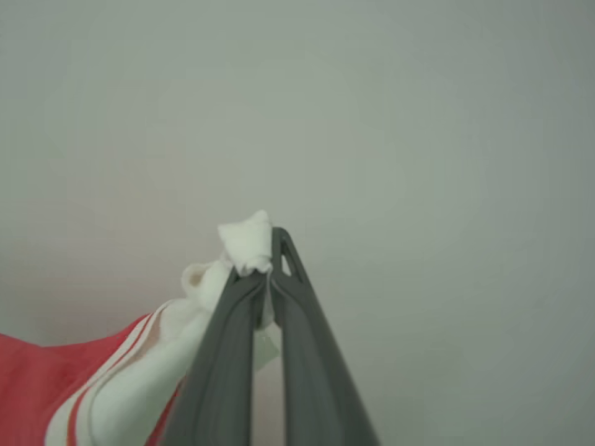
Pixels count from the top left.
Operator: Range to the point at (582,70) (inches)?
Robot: 10.1
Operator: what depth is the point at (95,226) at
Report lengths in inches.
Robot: 12.2
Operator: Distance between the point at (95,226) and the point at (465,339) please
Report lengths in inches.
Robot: 15.8
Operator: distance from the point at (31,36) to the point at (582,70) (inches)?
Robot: 20.3
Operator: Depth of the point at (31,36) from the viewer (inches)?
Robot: 10.9
